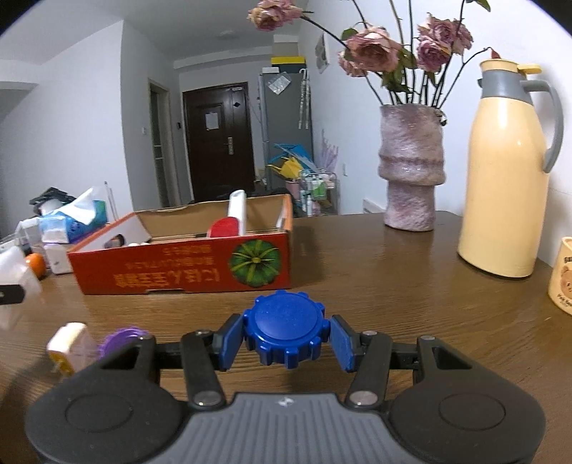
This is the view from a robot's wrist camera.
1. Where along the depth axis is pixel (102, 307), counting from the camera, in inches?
around 11.3 in
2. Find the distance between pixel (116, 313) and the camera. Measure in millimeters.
around 274 mm
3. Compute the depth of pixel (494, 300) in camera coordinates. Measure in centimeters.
around 24.2 cm
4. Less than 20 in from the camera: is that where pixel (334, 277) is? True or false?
true
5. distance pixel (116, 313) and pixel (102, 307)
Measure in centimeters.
around 3.7 cm
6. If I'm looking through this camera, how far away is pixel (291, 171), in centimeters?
around 244.3 cm
